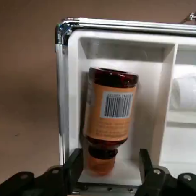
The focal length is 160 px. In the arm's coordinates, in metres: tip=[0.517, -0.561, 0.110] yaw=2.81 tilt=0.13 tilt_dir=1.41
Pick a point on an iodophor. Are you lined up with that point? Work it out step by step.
Iodophor: at (110, 114)
Spot straight below the gripper: (111, 155)
Offset right in the picture ≈ 0.000 m
Offset up in the picture ≈ 0.046 m
Picture right, in the arm's axes = (cos(yaw), sin(yaw)) = (cos(2.81), sin(2.81)) = (-0.946, 0.326)
Picture up, in the arm's axes = (-sin(yaw), cos(yaw)) = (-0.326, -0.946)
Move = offset right × picture right + offset up × picture up = 0.000 × (-0.946, 0.326) + 0.046 × (-0.326, -0.946) = (-0.015, -0.044) m
New position = tip + move = (0.517, -0.561) + (-0.015, -0.044) = (0.502, -0.605) m
Length of the move = √((-0.015)² + (-0.044)²) = 0.046 m
Lined up (within 0.02 m)? 0.046 ≥ 0.02, so no
